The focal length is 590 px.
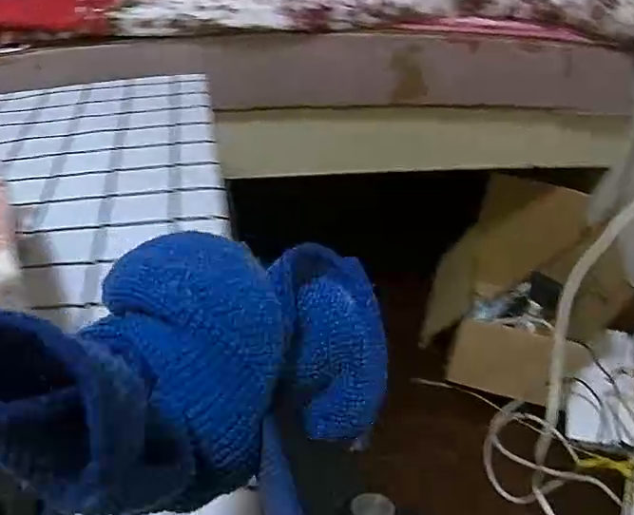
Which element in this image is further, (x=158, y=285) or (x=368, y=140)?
(x=368, y=140)

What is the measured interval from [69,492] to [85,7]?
0.658 m

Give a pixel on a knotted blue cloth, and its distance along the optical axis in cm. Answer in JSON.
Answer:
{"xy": [170, 377], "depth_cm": 10.0}

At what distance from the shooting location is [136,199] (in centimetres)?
37.2

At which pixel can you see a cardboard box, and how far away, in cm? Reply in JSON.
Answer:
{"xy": [512, 273], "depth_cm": 98.4}

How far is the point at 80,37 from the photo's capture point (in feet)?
1.960

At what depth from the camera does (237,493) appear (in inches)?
7.96

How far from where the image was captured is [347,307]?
0.405ft

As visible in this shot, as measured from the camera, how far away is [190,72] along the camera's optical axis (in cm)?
64.4

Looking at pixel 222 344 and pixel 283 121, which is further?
pixel 283 121

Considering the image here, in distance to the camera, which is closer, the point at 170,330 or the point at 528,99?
the point at 170,330

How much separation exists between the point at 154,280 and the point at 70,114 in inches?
17.71

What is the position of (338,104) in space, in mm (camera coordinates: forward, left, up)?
(722, -32, 190)

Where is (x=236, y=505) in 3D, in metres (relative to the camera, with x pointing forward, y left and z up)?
(0.198, 0.026, -0.090)

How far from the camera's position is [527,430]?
780 mm

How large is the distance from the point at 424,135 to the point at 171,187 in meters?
0.484

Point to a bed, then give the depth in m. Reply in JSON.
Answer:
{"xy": [256, 7], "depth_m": 0.633}

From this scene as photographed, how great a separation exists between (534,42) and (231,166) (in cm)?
45.6

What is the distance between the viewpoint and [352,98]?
72.0 cm

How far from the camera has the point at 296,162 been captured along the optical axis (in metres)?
0.763
